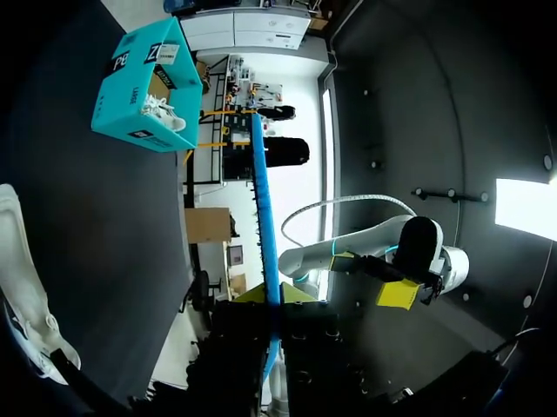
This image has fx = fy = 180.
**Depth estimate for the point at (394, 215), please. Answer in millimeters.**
approximately 2492 mm

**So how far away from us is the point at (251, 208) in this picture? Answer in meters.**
approximately 3.205 m

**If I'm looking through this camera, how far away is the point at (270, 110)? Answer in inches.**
approximately 89.6 in

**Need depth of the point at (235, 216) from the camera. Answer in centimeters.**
approximately 317.0 cm

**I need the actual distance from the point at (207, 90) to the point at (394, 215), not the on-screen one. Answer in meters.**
approximately 3.951 m

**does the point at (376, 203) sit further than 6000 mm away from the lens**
no

